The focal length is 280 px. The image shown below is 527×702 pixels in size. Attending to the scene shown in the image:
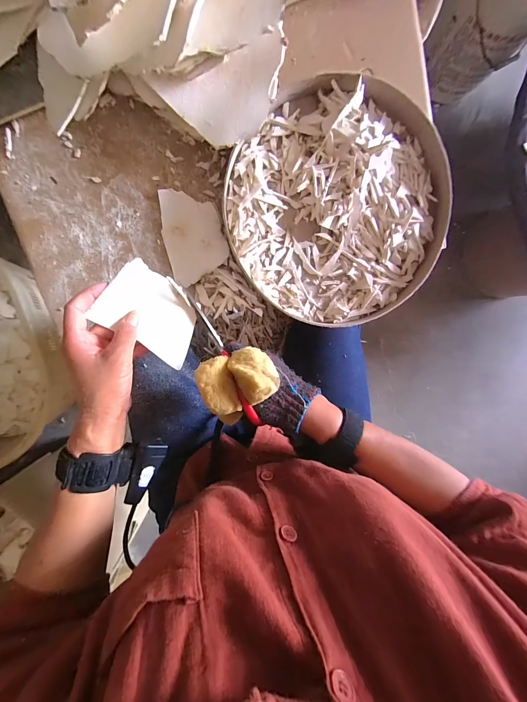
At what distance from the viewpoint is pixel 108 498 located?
0.29 m

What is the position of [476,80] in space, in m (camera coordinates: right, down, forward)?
(0.610, -0.773, 0.800)

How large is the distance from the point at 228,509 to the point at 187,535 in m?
0.04

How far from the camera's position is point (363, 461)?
28.8 centimetres

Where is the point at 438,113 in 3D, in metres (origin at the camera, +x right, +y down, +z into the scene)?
(0.559, -0.758, 0.892)

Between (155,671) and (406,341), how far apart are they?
946mm

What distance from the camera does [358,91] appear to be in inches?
13.18

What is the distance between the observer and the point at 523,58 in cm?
73.5

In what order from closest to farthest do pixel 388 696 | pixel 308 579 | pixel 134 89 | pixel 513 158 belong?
1. pixel 388 696
2. pixel 308 579
3. pixel 134 89
4. pixel 513 158

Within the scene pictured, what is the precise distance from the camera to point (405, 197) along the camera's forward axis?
0.39 meters

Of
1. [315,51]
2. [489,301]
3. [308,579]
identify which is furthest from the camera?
[489,301]

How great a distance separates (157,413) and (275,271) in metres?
0.28

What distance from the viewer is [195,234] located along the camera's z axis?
38.2 centimetres

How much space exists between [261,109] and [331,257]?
0.19 meters

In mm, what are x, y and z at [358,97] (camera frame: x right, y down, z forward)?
(114, -307, 338)

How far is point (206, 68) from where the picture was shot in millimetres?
306

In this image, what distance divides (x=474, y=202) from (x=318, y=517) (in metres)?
1.10

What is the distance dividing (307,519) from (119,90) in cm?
50.1

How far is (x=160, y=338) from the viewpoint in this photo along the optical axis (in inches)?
12.46

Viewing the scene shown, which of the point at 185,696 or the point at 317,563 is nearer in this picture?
the point at 185,696

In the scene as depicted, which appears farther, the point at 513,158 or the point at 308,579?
the point at 513,158

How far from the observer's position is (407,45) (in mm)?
374

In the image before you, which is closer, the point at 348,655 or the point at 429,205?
the point at 348,655
